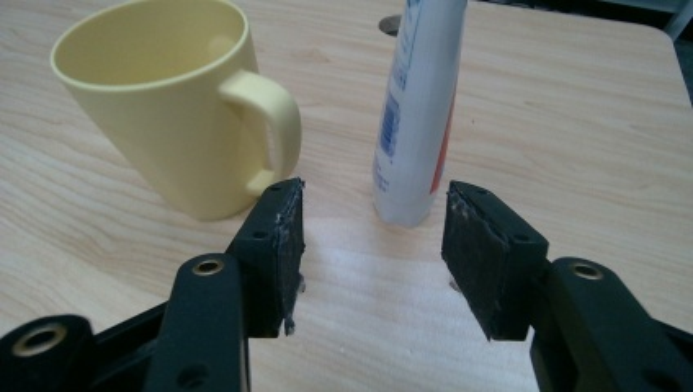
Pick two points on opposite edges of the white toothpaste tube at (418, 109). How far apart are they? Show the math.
Real span ~ 2.9 cm
Opposite edges: (385, 104), (449, 115)
Span in the image = sqrt((449 - 385)**2 + (115 - 104)**2) = 65 px
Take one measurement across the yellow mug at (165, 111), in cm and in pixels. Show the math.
Real span ~ 7.9 cm
Opposite edges: (118, 148), (252, 46)
Span in the image = sqrt((252 - 118)**2 + (148 - 46)**2) = 168 px
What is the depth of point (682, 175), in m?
0.233
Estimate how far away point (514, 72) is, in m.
0.310
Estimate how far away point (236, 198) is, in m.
0.208
